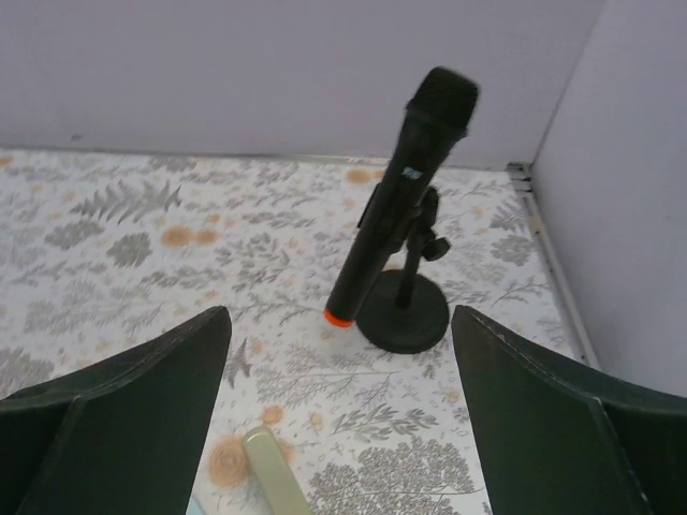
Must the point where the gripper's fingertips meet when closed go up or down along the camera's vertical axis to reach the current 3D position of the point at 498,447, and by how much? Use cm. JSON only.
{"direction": "down", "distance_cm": 2.8}

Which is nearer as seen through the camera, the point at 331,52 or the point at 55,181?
the point at 331,52

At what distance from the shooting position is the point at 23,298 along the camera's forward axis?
50.0 centimetres

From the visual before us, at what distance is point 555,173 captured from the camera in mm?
648

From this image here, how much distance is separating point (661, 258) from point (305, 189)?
1.507 feet

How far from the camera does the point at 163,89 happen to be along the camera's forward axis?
64.7 cm

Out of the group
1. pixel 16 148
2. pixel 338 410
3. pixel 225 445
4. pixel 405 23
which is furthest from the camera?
pixel 16 148

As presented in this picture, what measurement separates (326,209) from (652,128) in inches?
15.90

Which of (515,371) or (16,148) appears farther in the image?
(16,148)

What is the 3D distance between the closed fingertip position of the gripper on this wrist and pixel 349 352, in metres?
0.334

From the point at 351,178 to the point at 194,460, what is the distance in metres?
0.595

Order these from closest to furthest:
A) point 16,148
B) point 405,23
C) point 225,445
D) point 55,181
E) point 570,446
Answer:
point 570,446
point 225,445
point 405,23
point 55,181
point 16,148

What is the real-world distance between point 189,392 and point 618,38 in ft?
2.071

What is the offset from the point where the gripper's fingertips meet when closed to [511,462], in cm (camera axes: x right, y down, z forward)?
(4.1, 2.8, -5.2)

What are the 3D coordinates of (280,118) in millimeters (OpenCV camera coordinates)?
(-102, -233, 681)

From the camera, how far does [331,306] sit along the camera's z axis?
399mm

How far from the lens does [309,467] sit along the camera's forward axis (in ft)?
1.288

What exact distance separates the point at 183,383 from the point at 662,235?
485 millimetres

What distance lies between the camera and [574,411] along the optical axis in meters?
0.071

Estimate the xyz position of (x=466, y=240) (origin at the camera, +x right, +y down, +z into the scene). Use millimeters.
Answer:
(173, -30, 597)

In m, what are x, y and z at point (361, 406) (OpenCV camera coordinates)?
(0.018, 0.148, 0.433)

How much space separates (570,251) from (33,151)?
33.63 inches

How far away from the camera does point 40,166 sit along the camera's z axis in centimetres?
66.2

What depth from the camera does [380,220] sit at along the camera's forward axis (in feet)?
1.115

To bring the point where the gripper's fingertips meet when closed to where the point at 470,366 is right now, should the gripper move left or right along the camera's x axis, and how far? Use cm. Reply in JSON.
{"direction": "right", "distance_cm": 4.0}

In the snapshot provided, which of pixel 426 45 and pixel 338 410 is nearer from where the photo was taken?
pixel 338 410

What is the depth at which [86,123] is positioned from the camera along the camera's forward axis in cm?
69.2
